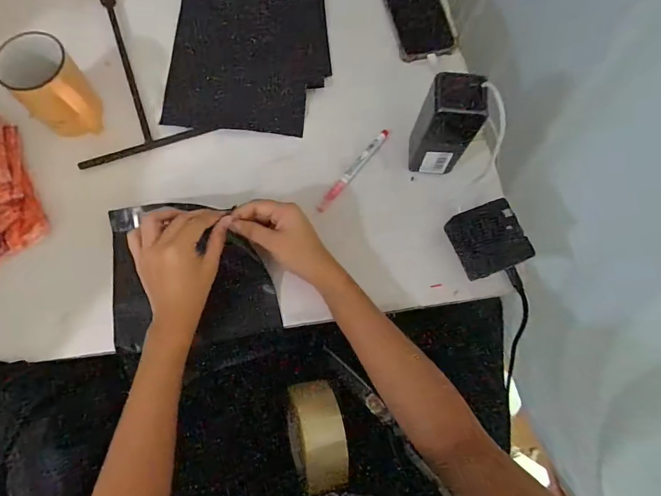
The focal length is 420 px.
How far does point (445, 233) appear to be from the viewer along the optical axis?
0.51 metres

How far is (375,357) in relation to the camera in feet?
1.43

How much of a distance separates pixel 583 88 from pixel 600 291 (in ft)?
1.05

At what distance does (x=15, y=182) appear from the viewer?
47.2 centimetres

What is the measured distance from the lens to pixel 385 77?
57.2cm

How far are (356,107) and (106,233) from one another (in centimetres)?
35.1

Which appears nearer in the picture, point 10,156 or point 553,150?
point 10,156

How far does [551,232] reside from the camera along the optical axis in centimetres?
76.4

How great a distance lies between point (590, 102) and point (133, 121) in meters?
0.65

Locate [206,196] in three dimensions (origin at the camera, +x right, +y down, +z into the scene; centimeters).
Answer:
(-15.5, -6.4, 51.3)

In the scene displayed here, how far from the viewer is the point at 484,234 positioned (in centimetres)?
48.6

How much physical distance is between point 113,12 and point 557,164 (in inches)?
29.12

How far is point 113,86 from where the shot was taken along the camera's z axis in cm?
55.5

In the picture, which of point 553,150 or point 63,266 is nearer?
point 63,266

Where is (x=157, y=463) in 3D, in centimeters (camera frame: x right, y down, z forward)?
(-15.0, 18.7, 35.2)

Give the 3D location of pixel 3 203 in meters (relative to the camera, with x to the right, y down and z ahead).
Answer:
(-0.379, -0.052, 0.465)

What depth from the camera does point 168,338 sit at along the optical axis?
15.30 inches

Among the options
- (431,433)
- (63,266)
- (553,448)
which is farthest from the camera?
(553,448)

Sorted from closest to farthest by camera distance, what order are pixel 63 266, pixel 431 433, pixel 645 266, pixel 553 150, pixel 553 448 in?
1. pixel 431 433
2. pixel 63 266
3. pixel 645 266
4. pixel 553 448
5. pixel 553 150

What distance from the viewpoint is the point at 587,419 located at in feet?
1.92

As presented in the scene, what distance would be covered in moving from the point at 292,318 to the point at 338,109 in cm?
28.1

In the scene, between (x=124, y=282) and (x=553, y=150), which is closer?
(x=124, y=282)

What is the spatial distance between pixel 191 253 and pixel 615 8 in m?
0.65
